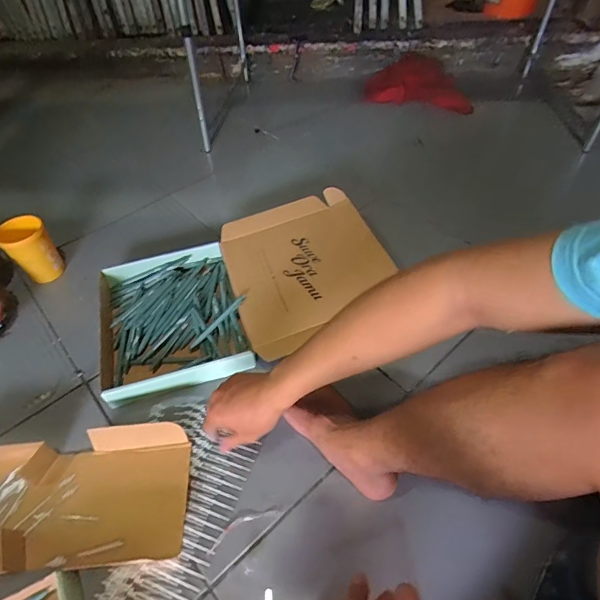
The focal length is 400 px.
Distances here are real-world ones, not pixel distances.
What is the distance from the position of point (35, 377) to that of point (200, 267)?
36.8 centimetres

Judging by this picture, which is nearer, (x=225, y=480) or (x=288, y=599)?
(x=288, y=599)

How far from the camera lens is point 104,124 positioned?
1363mm

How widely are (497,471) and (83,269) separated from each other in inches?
34.81

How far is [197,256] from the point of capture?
866 mm

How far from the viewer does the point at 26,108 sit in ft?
3.97

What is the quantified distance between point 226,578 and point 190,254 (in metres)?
0.59

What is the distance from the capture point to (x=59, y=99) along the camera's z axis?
4.136ft

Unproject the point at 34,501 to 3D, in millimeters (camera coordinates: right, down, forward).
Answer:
(-388, 294, 584)

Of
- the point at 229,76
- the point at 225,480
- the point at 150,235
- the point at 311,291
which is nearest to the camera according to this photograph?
the point at 225,480

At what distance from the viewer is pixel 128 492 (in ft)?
1.92

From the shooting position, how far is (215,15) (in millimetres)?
1445

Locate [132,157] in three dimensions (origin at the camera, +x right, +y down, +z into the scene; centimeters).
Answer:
(-59.4, -50.6, 141.9)

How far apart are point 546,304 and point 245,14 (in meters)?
1.52

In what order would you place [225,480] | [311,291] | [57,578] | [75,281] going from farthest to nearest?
[75,281], [311,291], [225,480], [57,578]

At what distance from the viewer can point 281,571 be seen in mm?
518

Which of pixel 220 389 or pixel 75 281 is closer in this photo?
pixel 220 389

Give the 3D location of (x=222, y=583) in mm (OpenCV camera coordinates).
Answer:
(-99, 364, 513)

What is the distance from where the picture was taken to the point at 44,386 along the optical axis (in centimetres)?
71.9

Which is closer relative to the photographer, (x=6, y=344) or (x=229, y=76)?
(x=6, y=344)

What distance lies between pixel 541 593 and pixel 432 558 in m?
0.12

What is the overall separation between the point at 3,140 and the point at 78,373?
885 mm

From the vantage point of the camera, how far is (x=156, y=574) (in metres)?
0.52
